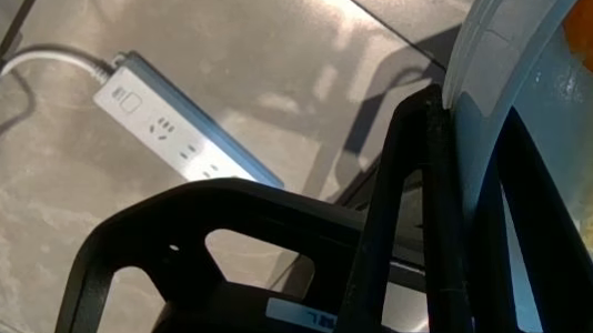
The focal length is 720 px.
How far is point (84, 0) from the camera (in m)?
0.691
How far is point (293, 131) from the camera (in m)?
0.752
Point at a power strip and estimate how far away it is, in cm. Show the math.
Location: (147, 103)
Edge pixels: (168, 163), (208, 115)
Span in pixels = √((208 − 168)² + (163 − 115)²) = 62 px
Actual span ≈ 6.4 cm
Distance from the camera = focal length × actual span / span in pixels = 720 × 6.4 / 62 = 74.3 cm
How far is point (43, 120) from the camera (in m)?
0.753
